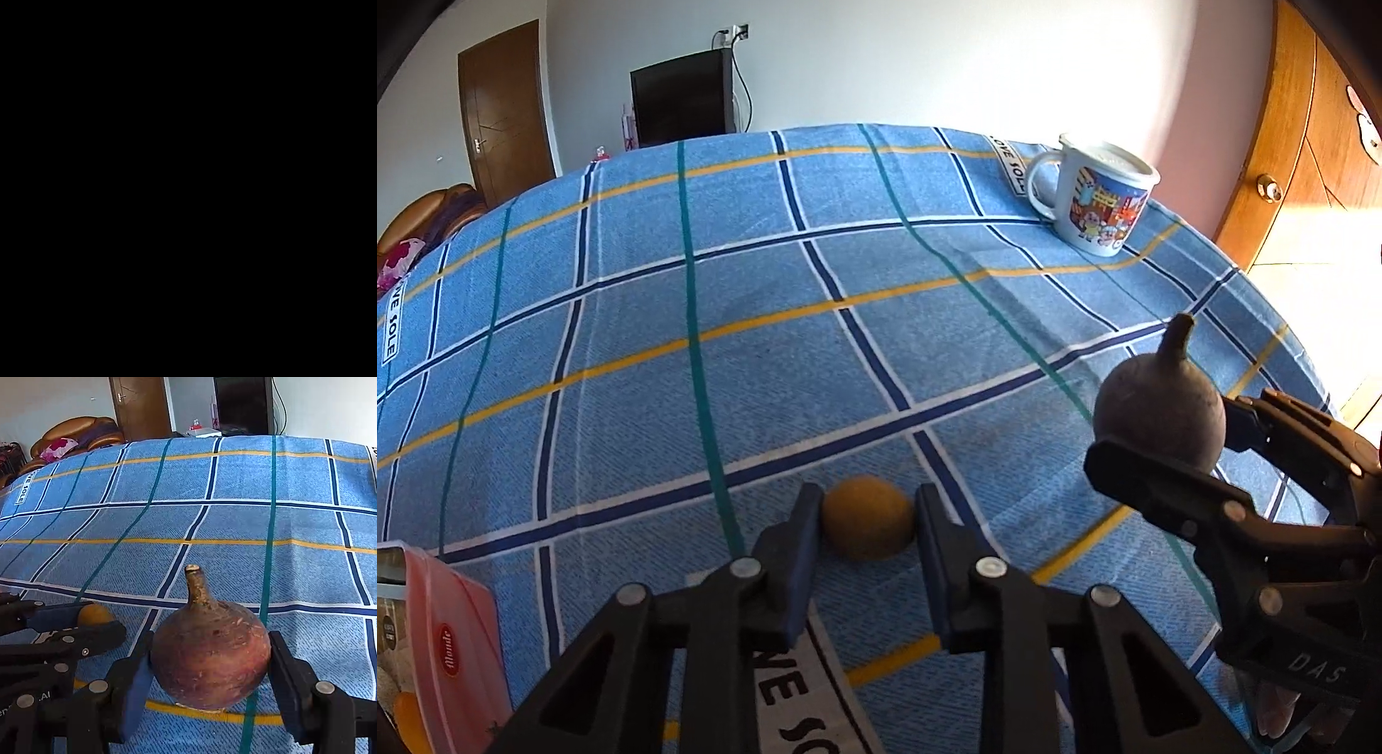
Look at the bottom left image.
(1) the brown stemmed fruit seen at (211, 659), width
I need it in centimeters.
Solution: 4.5 cm
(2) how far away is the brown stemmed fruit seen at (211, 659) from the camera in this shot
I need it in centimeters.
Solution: 8.4 cm
